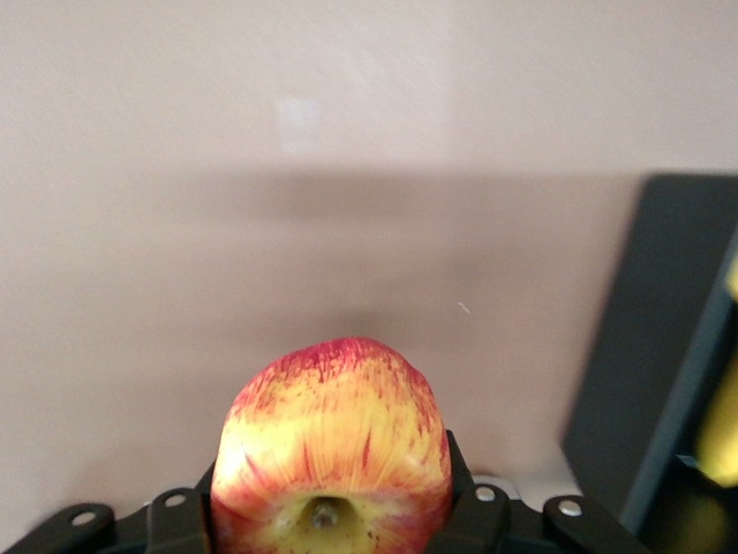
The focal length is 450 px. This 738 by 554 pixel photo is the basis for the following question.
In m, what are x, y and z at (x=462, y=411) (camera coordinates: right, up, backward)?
(0.069, -0.099, -0.340)

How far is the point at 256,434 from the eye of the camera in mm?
110

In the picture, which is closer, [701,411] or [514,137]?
[514,137]

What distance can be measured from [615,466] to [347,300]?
0.200 metres

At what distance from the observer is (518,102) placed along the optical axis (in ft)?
0.879

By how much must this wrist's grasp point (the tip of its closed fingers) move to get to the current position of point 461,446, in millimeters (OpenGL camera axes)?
(81, -67, -187)

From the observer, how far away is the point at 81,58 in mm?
253

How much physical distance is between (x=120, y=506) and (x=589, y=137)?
17.53 inches

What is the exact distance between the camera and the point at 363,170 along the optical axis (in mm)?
278

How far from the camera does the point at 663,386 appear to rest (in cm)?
24.2

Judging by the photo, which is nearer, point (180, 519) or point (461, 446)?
point (180, 519)

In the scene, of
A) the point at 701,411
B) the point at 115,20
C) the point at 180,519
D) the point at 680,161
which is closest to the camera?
the point at 180,519

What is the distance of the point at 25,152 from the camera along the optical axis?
26.9 cm

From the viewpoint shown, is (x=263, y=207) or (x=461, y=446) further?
(x=461, y=446)

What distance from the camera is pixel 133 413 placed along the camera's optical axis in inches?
13.10

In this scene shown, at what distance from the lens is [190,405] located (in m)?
0.332

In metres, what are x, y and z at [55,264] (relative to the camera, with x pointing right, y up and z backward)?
(-0.209, 0.011, -0.292)

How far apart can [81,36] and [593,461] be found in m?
0.412

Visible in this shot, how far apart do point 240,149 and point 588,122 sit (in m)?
0.214

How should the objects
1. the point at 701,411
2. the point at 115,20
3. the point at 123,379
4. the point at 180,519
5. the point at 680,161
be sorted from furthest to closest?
the point at 701,411, the point at 123,379, the point at 680,161, the point at 115,20, the point at 180,519

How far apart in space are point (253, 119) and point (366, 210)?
3.43 inches

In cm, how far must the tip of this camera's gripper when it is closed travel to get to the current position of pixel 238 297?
17.0

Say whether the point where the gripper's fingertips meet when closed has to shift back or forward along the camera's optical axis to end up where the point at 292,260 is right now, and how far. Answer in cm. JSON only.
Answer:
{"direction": "forward", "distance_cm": 13.2}

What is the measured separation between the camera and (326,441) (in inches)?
4.19

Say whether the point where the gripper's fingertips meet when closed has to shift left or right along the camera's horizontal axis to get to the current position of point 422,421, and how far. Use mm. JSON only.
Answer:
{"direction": "right", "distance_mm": 23}

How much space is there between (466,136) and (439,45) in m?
0.054

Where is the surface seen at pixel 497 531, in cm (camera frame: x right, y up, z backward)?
(2.7, -5.4, -9.6)
